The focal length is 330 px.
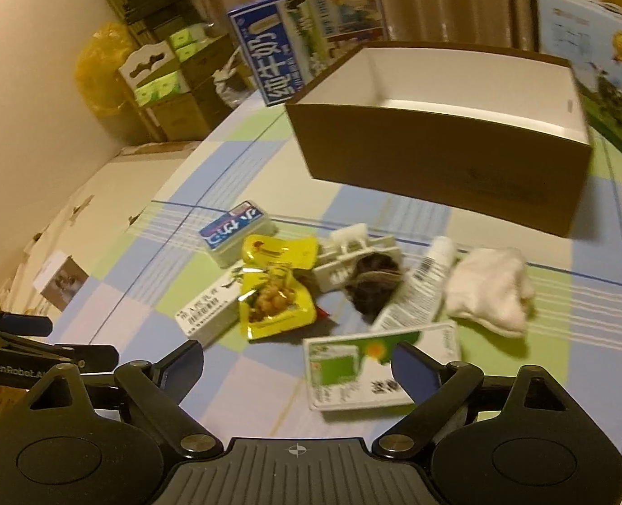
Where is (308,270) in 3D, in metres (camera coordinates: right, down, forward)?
(-0.002, 0.017, 0.317)

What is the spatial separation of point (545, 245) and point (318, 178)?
0.303m

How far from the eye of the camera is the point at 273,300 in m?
0.308

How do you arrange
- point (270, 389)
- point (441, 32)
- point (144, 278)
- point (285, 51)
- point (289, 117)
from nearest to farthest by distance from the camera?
point (270, 389) → point (289, 117) → point (144, 278) → point (285, 51) → point (441, 32)

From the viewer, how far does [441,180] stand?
0.344 metres

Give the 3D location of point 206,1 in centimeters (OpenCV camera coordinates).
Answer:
(-59.9, -151.3, 153.4)

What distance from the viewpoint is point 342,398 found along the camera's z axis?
0.232m

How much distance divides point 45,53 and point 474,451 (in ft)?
6.655

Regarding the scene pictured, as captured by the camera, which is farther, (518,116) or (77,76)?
(77,76)

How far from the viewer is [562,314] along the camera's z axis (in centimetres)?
24.6

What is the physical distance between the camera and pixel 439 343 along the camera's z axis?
0.224 m

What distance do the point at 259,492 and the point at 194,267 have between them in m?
0.401

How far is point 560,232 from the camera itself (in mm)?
290

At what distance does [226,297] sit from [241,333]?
40mm

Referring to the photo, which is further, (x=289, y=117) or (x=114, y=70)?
(x=114, y=70)

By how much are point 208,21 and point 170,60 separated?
58.2cm

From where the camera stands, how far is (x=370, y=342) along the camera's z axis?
236 mm

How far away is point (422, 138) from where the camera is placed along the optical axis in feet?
1.032

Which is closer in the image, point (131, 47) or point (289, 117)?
point (289, 117)

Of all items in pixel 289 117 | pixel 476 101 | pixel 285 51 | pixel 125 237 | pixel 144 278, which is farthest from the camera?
pixel 285 51

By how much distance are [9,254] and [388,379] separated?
6.311 ft

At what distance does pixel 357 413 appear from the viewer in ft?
0.816

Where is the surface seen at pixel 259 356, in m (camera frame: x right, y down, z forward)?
(-0.048, 0.099, 0.308)
